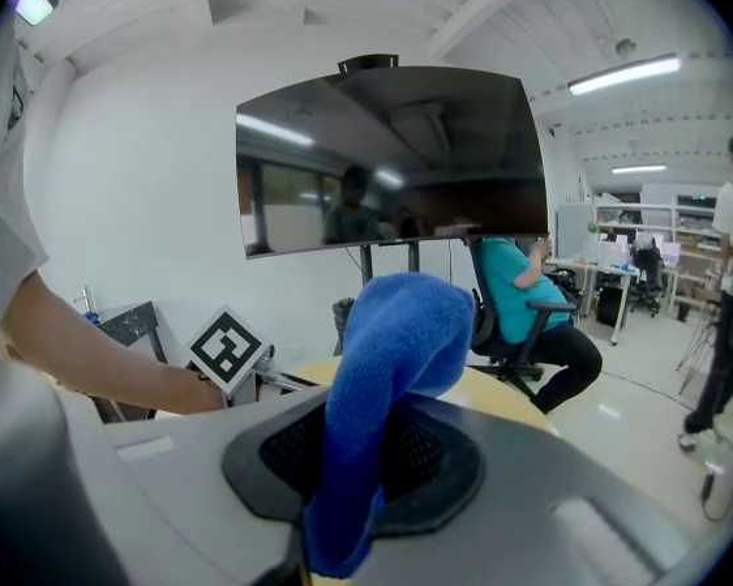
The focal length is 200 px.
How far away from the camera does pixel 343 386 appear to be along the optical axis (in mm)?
78

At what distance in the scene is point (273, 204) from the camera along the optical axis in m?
0.655

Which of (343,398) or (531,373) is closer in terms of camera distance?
(343,398)

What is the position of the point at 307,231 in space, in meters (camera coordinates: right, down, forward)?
(-0.216, -0.224, 0.679)

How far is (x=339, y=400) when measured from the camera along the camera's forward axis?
0.078m

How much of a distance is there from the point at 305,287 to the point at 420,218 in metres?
0.733

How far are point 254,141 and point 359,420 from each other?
0.935 metres

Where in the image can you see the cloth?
(389,381)

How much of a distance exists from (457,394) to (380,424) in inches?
9.06

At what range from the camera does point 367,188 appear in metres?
0.629

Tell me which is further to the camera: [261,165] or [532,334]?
[532,334]

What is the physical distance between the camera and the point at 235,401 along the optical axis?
5.67 inches

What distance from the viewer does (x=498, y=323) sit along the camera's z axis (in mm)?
966

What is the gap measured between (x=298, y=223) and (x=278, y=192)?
0.474 feet

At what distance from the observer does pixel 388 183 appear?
0.620 m

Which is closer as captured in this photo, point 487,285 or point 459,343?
point 459,343

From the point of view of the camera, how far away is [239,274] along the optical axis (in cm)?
97.1

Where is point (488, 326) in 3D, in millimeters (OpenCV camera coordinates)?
(660, 184, 966)
